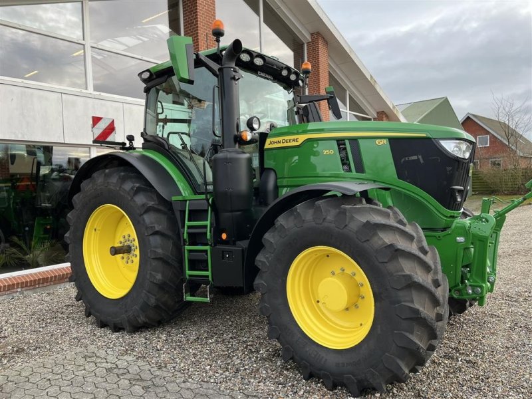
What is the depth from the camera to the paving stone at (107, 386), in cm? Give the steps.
Edges: (95, 386), (118, 386)
Real size parallel to the image plane ≈ 15.5 cm
Size in pixels = 118 - 95 = 23 px
Focal length ≈ 420 px
Depth = focal length × real size / size in pixels = 420 × 15.5 / 23 = 283.0 cm
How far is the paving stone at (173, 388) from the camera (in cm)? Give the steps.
Edges: (164, 388), (180, 388)
Real size parallel to the image plane ≈ 10.6 cm
Size in pixels = 180 - 164 = 16 px
Depth = focal length × real size / size in pixels = 420 × 10.6 / 16 = 278.2 cm
